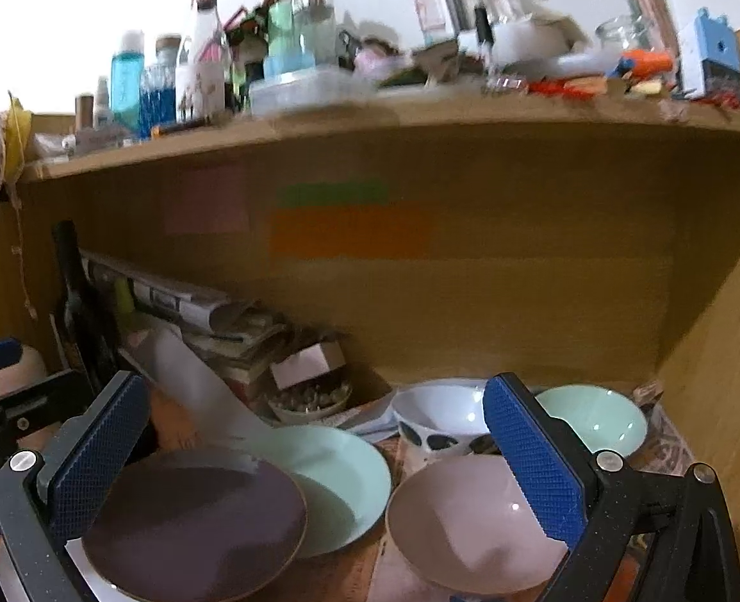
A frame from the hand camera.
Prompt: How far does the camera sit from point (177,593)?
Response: 20.2 centimeters

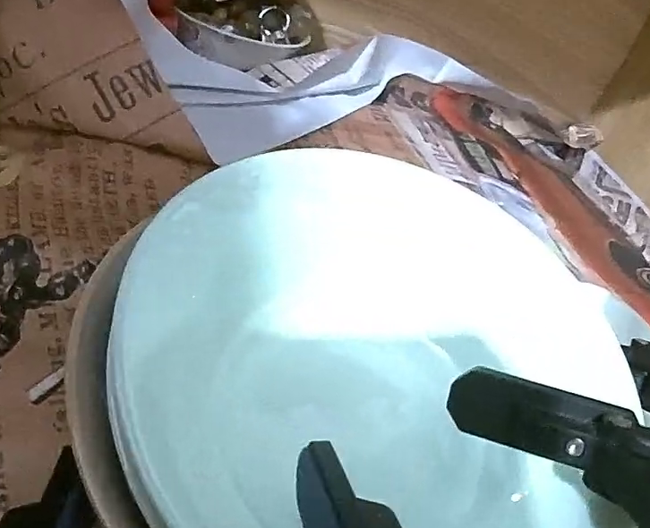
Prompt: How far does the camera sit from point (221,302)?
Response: 14.2 centimeters

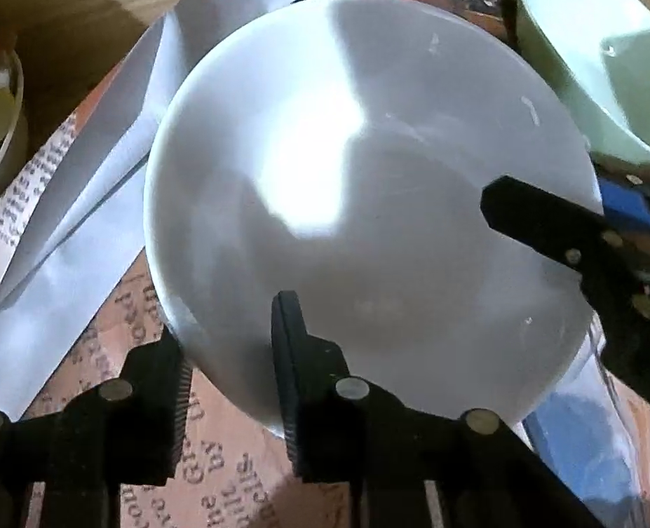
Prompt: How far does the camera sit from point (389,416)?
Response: 7.3 centimeters

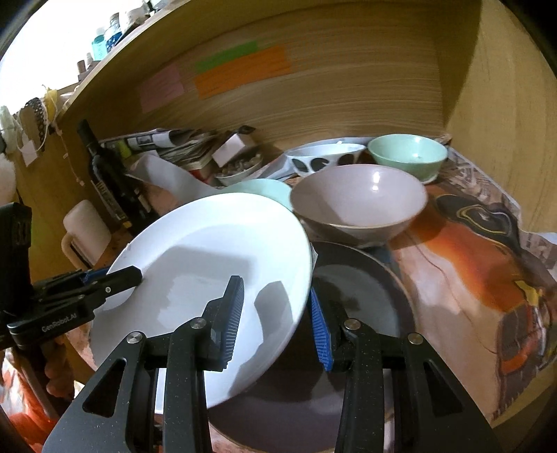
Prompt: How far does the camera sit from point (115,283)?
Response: 14.4 centimeters

